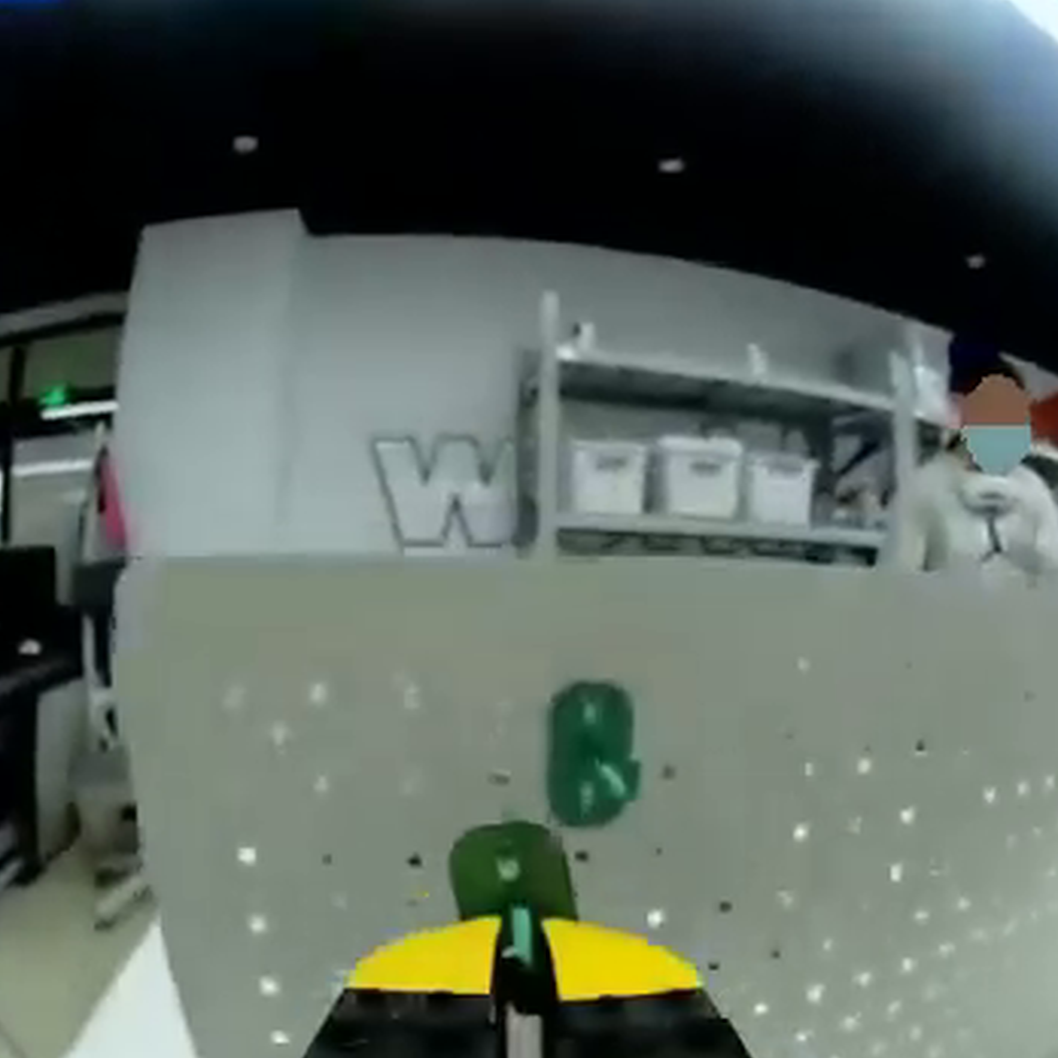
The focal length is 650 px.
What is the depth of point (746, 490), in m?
2.21
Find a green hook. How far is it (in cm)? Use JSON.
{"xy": [515, 871], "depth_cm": 11.9}
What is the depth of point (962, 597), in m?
0.20
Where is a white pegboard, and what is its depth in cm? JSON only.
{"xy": [810, 788], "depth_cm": 19.6}
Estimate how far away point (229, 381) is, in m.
2.33
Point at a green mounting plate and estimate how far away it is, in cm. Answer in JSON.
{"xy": [591, 752], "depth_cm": 18.5}
